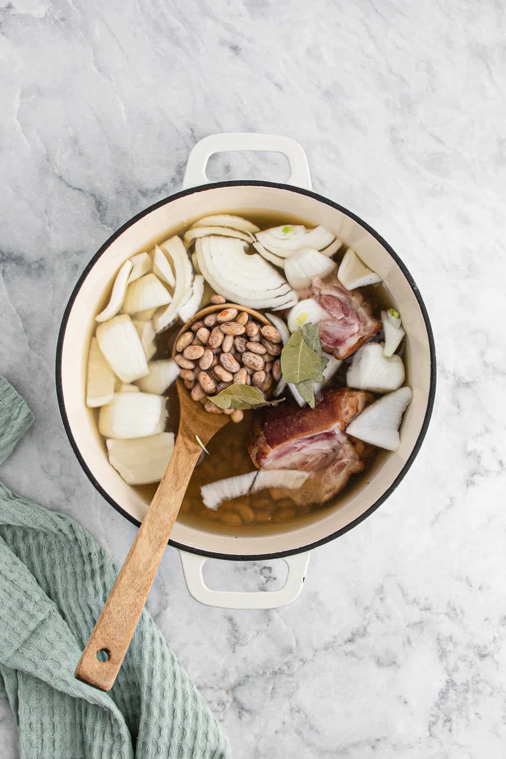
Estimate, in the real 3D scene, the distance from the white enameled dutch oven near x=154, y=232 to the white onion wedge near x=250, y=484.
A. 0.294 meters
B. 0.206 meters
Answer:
B
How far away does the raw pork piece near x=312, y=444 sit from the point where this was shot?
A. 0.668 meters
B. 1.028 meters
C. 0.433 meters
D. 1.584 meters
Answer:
A
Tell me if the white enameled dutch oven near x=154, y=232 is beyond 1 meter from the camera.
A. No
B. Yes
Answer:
A
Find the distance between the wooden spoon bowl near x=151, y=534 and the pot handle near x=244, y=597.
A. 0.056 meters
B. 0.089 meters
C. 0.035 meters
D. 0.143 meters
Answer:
B
